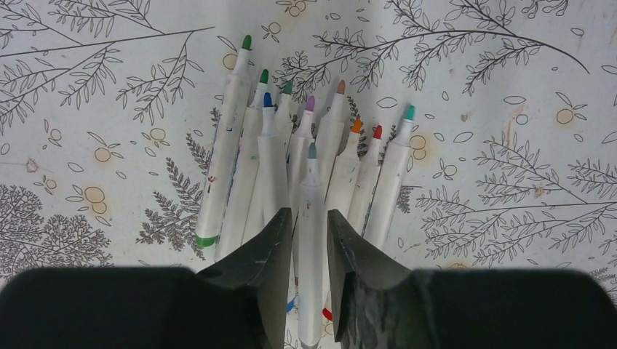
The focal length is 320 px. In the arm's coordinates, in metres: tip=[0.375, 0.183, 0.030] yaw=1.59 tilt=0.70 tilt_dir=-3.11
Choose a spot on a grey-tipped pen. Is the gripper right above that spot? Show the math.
Grey-tipped pen: at (311, 182)
Going straight down, the gripper lands at: (310, 214)
Gap right in the image: about 0.000 m
Gap up in the image: about 0.015 m
Image right, in the arm's axes = (cos(yaw), sin(yaw)) = (cos(1.59), sin(1.59)) = (-0.019, 1.000)
Image up, in the arm's axes = (-sin(yaw), cos(yaw)) = (-1.000, -0.019)
Move = gap right * image right + gap up * image up = 0.000 * (-0.019, 1.000) + 0.015 * (-1.000, -0.019) = (-0.015, 0.000) m
New position = tip + move = (0.375, 0.183) + (-0.015, 0.000) = (0.360, 0.183) m
Distance to move = sqrt((-0.015)^2 + 0.000^2) = 0.015 m
Lined up (within 0.02 m)? 0.015 < 0.02, so yes
